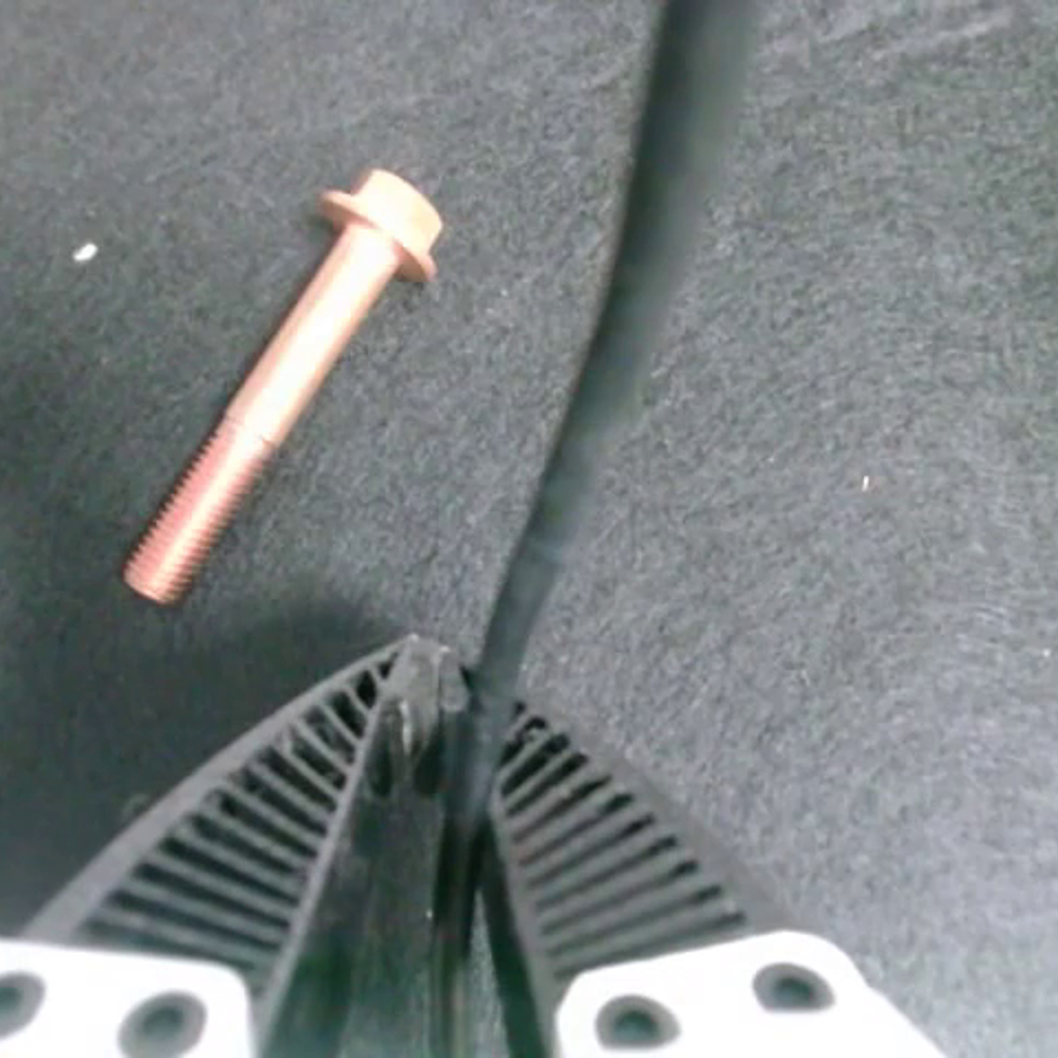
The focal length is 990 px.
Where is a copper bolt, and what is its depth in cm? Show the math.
Location: (389, 221)
Edge pixels: (221, 530), (405, 183)
Apparent size = √((405 − 221)² + (530 − 183)²) = 393 px
True size ≈ 6.3 cm
Distance from the camera = focal length × true size ÷ apparent size = 990 × 6.3 ÷ 393 = 15.9 cm
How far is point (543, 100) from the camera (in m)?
0.172
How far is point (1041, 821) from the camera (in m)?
0.136
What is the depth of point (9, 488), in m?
0.165
